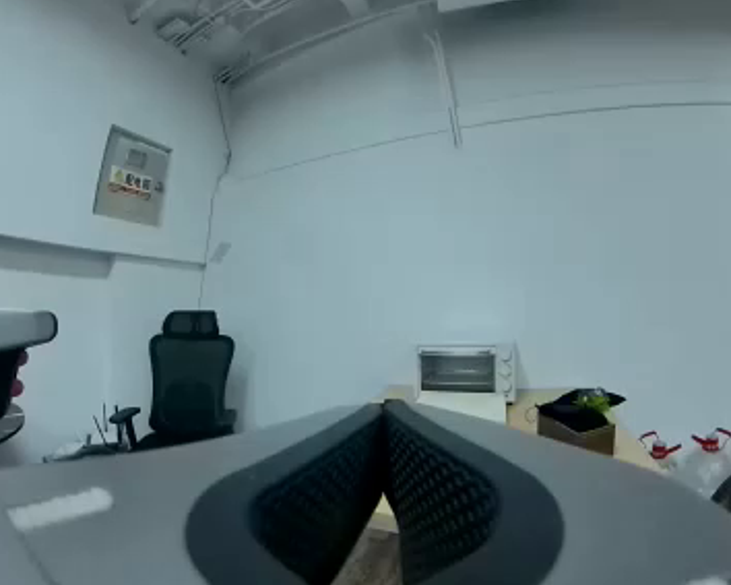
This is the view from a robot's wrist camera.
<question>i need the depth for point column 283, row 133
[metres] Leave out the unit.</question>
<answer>2.02</answer>
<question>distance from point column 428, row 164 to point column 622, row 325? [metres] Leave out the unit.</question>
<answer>1.28</answer>
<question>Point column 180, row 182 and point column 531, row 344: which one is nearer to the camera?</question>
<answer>point column 531, row 344</answer>
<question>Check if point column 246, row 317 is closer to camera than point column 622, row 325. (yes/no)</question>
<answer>No</answer>
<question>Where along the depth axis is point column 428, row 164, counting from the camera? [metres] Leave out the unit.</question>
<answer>1.59</answer>
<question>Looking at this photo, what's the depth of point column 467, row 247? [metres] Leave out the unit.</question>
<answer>1.50</answer>
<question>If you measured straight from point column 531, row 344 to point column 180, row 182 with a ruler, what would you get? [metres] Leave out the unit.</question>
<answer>2.36</answer>
